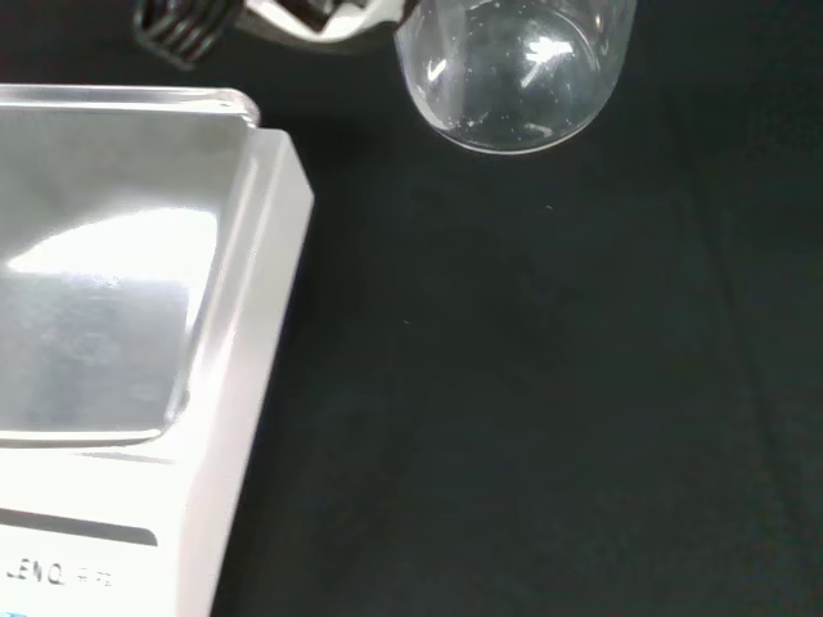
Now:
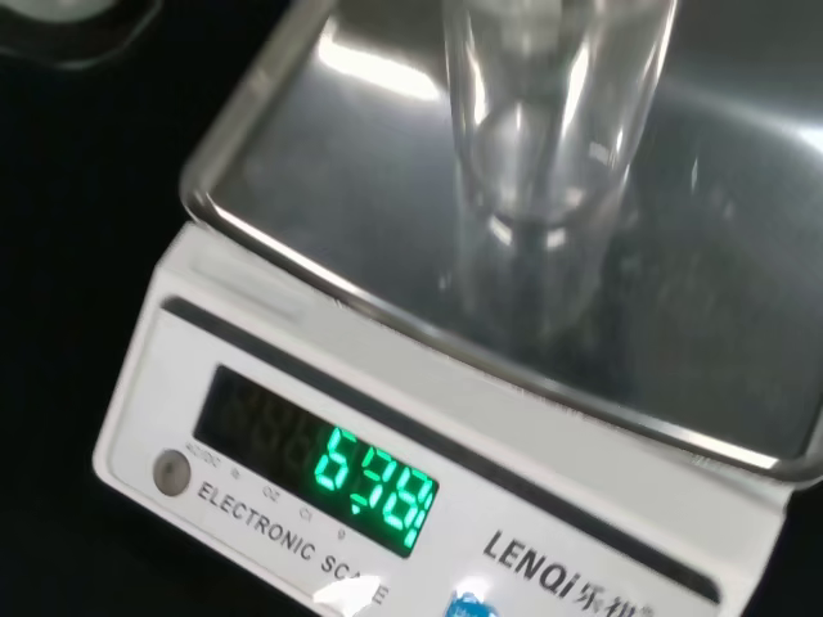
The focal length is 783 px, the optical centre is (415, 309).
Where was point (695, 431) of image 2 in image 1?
[93, 433]
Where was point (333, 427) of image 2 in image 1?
out of view
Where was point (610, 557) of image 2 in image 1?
[85, 545]
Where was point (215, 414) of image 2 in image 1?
out of view
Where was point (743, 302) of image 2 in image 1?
[127, 336]
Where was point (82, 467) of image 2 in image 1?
out of view
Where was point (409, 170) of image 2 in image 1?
out of view
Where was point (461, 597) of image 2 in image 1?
out of view
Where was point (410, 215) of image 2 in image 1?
out of view
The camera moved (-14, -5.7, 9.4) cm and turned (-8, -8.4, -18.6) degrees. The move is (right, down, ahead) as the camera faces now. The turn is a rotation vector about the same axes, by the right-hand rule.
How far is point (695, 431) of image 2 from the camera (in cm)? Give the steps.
In image 1: (93, 433)
Lens distortion: small
With the camera's turn undone = (93, 433) rotated by (8, 8.4, 18.6) degrees = (216, 236)
Parallax in x = 216 − 695 = -479 px
Pixels from centre = 216 − 415 = -199 px
Depth = (focal length × move right − pixels from centre × move ahead) / parallax = (783 × (-14) − (-199) × 9.4) / (-479) = (-10962 − (-1870.6)) / (-479) = -9091.4 / (-479) = 19.0 cm
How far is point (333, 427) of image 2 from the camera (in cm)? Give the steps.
In image 1: out of view, so can't triangulate
Depth ≈ 23.4 cm
